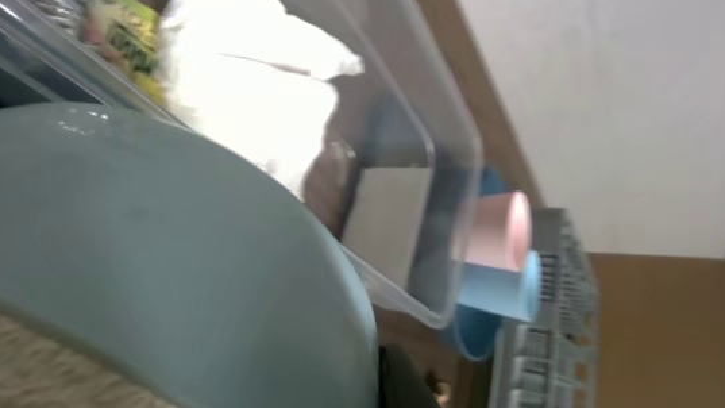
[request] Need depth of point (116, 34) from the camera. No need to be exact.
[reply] 18cm
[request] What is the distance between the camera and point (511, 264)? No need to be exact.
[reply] 40cm
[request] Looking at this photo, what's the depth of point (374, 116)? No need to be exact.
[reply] 30cm
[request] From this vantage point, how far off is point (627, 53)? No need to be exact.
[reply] 53cm
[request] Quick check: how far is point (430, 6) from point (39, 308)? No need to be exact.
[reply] 48cm
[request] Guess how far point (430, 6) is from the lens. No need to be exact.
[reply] 46cm
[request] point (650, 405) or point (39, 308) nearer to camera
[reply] point (39, 308)
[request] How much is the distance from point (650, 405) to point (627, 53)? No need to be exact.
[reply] 82cm
